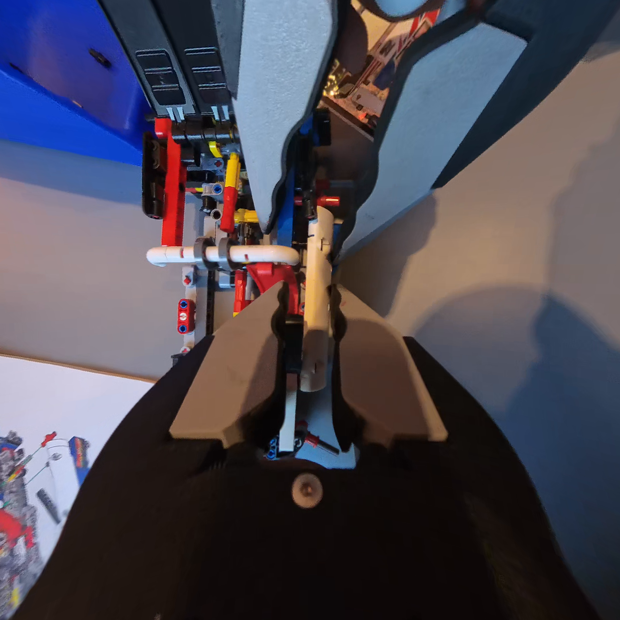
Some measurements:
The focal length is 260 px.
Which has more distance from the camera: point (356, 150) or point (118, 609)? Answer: point (356, 150)
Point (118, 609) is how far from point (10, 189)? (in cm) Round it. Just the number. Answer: 30
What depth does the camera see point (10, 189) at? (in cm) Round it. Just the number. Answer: 21
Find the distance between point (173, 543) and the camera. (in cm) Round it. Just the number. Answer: 4
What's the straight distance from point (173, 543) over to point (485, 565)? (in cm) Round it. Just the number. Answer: 5
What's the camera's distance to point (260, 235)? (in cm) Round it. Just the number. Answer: 16
